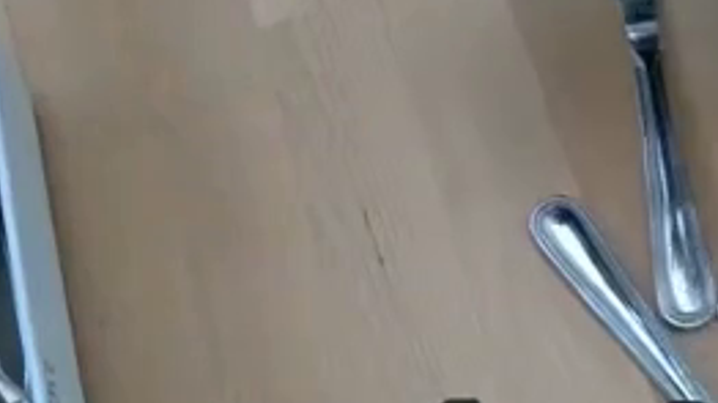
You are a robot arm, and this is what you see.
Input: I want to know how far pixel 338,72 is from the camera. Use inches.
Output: Around 13.7 in.
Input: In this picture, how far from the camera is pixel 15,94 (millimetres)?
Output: It's 342 mm away.
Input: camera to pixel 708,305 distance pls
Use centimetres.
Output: It's roughly 28.7 cm from the lens.
